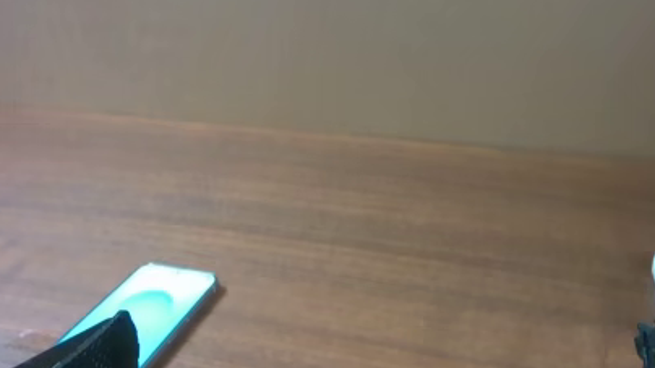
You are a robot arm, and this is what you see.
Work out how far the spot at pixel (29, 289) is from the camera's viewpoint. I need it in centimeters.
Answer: 42.7 cm
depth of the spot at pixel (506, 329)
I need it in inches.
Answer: 13.8 in
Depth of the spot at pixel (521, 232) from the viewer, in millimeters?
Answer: 449 mm
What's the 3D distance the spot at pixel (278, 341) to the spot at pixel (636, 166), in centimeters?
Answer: 43.3 cm
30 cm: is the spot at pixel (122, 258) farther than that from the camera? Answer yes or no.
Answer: yes
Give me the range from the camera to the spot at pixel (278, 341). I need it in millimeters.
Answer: 360 mm
